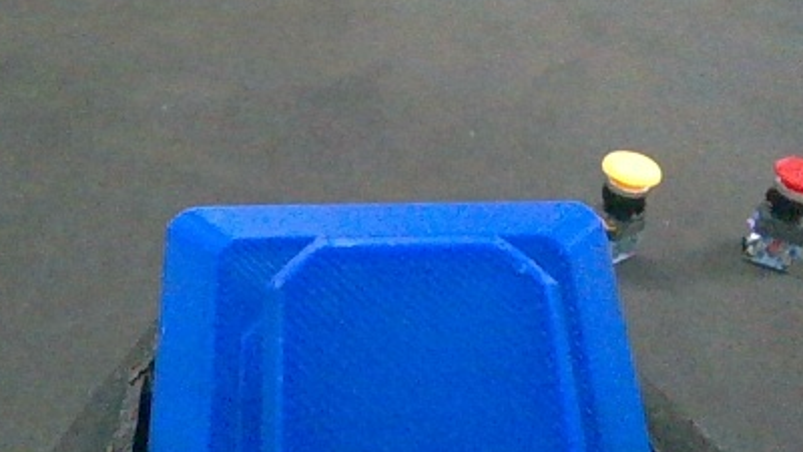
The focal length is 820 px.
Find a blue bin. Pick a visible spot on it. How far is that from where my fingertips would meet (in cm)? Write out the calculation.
Where the fingertips would meet: pixel (379, 357), depth: about 10.0 cm
Blue bin: pixel (400, 434), depth: about 6.7 cm
Forward = object depth - fingertip depth = 6.7 - 10.0 = -3.3 cm
Right of the fingertips: about -0.1 cm
Down from the fingertips: about -0.1 cm
Distance = sqrt(forward^2 + right^2 + down^2) = sqrt((-3.3)^2 + (-0.1)^2 + (-0.1)^2) = 3.3 cm
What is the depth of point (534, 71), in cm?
89.0
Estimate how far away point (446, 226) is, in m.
0.07
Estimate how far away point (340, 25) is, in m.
0.96
